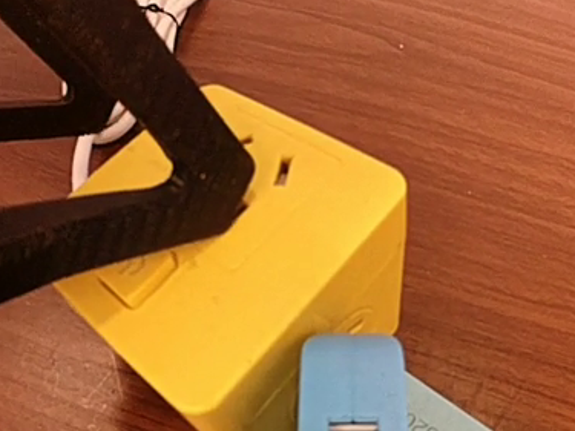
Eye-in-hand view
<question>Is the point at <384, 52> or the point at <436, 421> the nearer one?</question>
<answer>the point at <436, 421></answer>
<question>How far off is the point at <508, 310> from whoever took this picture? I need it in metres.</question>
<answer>0.178 metres</answer>
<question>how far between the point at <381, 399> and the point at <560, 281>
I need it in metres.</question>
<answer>0.145 metres</answer>
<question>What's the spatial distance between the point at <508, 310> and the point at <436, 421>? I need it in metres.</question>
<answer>0.068 metres</answer>
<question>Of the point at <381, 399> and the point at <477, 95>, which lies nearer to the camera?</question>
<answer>the point at <381, 399></answer>
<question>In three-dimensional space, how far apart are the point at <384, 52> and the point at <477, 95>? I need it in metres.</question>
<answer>0.055 metres</answer>
